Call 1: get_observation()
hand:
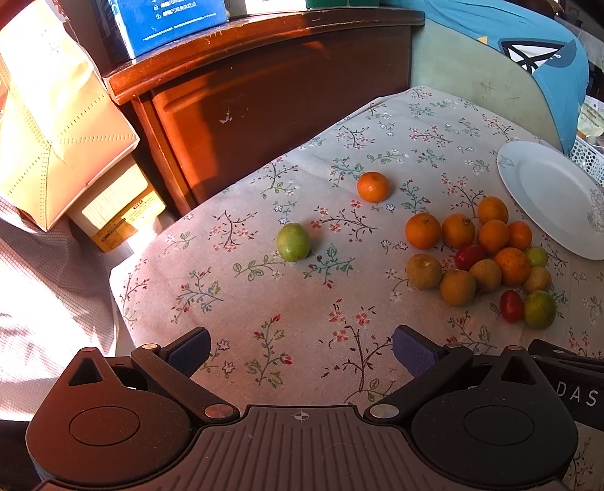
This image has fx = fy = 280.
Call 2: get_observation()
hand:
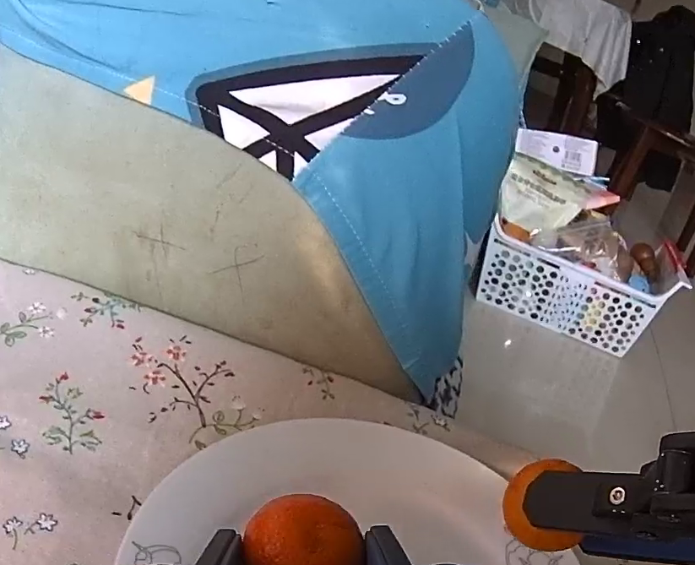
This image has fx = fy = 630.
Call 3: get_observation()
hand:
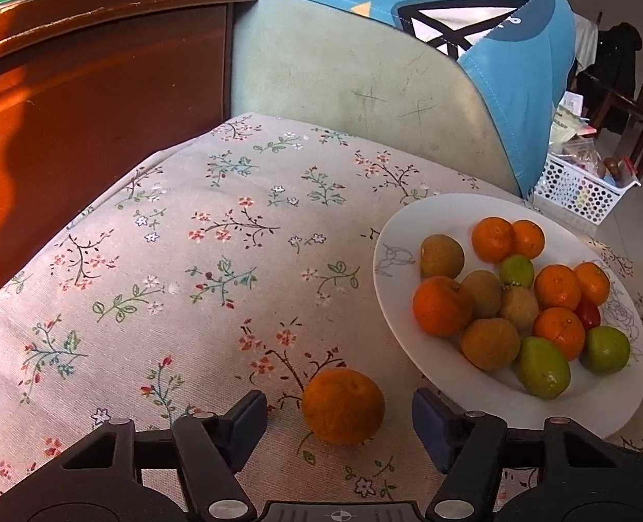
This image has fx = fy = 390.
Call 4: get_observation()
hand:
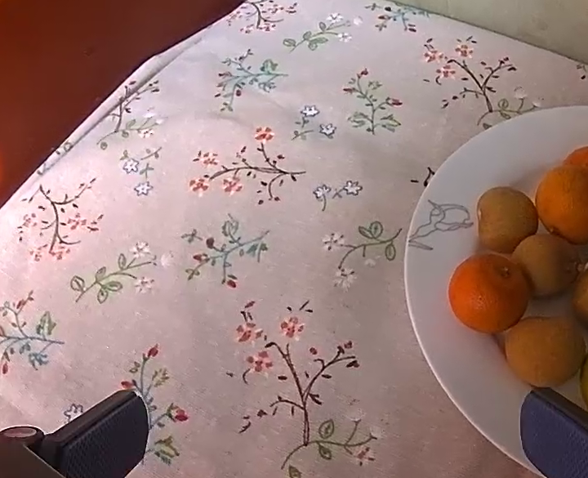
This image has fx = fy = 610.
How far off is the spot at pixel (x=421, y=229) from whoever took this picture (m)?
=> 0.261 metres.
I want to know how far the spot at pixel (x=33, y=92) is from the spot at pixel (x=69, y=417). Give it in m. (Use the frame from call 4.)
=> 0.189 metres.
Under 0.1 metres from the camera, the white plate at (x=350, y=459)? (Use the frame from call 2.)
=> No.
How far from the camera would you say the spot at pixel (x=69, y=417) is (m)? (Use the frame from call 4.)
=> 0.243 metres.
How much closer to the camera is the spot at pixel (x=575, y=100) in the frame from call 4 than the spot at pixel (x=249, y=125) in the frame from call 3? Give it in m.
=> 0.052 metres.
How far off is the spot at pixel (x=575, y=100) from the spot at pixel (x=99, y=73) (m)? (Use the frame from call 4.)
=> 0.285 metres.
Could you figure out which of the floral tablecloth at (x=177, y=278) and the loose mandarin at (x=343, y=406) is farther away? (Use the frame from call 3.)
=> The floral tablecloth.
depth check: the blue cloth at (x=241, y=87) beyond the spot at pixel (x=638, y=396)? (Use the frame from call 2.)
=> No.
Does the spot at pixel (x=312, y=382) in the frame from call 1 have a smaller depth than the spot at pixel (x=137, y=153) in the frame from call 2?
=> Yes.
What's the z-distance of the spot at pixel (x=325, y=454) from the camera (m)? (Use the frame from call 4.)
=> 0.222 metres.
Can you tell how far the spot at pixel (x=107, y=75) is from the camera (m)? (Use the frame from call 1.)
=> 0.170 metres.
